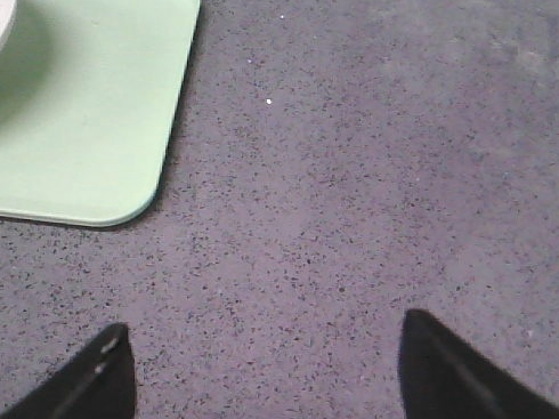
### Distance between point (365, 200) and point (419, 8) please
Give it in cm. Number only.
24.2

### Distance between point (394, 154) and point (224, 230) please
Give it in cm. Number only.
14.3

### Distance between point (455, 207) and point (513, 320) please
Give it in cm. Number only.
8.5

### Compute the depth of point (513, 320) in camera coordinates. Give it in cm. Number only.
34.6

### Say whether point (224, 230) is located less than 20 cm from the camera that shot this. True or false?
false

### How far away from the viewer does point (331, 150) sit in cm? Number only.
41.1

